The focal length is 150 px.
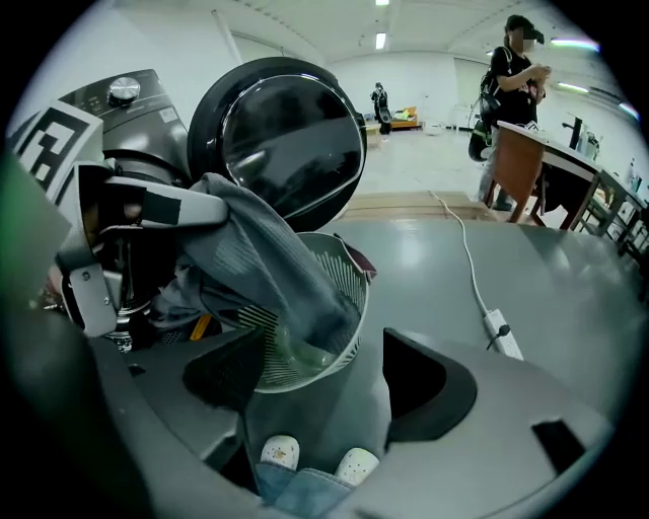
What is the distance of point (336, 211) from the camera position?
49.3 cm

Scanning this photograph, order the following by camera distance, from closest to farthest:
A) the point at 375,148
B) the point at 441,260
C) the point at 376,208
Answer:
the point at 441,260 < the point at 376,208 < the point at 375,148

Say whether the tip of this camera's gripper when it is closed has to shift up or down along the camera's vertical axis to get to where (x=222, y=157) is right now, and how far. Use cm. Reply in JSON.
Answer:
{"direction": "up", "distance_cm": 23.6}

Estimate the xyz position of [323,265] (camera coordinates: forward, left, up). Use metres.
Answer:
(0.432, 0.000, -0.025)

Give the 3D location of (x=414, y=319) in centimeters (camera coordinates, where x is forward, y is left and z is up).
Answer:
(41.0, -27.6, -19.5)

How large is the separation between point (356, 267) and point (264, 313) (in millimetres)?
328

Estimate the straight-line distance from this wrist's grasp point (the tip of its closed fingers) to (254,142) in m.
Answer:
0.332

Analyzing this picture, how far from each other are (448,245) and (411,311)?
1.126 ft

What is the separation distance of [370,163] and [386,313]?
2427 mm

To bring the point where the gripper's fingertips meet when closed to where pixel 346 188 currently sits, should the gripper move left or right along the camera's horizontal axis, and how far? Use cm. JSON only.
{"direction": "right", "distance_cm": 7.8}

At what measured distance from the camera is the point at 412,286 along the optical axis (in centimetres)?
48.1

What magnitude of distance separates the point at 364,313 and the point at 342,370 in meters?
0.299

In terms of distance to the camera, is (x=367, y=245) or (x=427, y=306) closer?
(x=427, y=306)

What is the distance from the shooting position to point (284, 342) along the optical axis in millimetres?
475

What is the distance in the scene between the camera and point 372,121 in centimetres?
357.6

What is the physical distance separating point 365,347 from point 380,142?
12.630ft

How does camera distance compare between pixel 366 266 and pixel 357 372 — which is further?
pixel 357 372

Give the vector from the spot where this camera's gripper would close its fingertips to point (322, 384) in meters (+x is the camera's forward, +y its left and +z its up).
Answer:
(0.256, -0.004, -0.316)

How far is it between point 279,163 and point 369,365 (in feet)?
1.816

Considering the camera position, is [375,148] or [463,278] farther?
[375,148]

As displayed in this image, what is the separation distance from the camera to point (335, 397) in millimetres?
330

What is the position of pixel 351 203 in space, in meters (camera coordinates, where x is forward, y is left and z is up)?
(1.175, -0.218, 0.423)

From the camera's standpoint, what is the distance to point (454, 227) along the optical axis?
0.584m

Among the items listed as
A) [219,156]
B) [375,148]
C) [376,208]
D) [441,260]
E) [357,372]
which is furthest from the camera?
[375,148]

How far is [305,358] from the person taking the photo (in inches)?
17.09

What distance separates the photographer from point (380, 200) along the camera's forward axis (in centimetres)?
110.9

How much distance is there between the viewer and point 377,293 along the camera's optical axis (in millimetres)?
505
